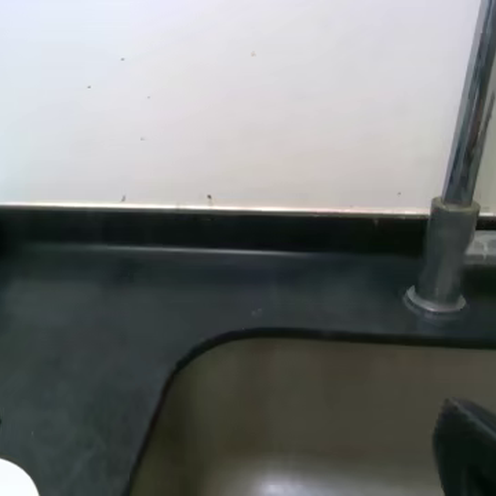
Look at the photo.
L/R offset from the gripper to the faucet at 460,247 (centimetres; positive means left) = -19.4
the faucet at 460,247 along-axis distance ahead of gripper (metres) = 0.254
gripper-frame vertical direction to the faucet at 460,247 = down
